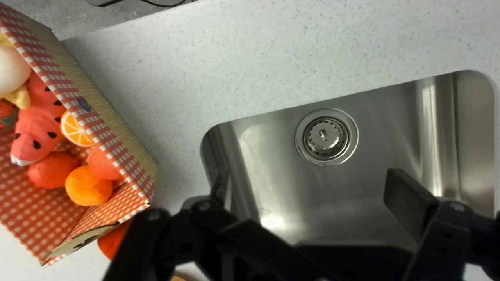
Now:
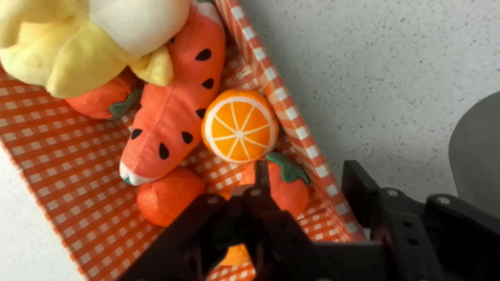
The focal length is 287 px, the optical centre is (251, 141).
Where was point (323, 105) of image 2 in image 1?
[136, 117]
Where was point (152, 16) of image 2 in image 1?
[10, 75]
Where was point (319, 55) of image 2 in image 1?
[131, 88]
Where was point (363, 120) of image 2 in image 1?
[158, 127]
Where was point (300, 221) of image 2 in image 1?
[126, 181]
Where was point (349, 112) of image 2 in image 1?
[150, 121]
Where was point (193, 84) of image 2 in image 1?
[47, 104]
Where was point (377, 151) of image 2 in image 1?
[167, 144]
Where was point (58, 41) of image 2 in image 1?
out of view
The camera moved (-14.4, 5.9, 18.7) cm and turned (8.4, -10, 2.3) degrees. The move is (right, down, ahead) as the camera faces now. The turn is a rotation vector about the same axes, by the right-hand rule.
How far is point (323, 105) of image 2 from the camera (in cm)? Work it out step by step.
In image 1: (136, 117)
Lens distortion: small
Without the rotation = (136, 117) rotated by (-8.4, 10, -2.3) degrees = (191, 163)
Parallax in x = 191 − 323 = -132 px
Pixels from centre = 191 − 251 = -60 px
Depth = (focal length × move right − pixels from centre × move ahead) / parallax = (287 × (-14.4) − (-60) × 18.7) / (-132) = (-4132.8 − (-1122)) / (-132) = -3010.8 / (-132) = 22.8 cm
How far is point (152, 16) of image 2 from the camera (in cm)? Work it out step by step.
In image 1: (10, 75)
Lens distortion: small
Without the rotation = (10, 75) rotated by (-8.4, 10, -2.3) degrees = (87, 131)
Parallax in y = 131 − 16 = 115 px
Pixels from centre = 131 − 141 = -10 px
Depth = (focal length × move down − pixels from centre × move ahead) / parallax = (287 × 5.9 − (-10) × 18.7) / 115 = (1693.3 − (-187)) / 115 = 1880.3 / 115 = 16.4 cm
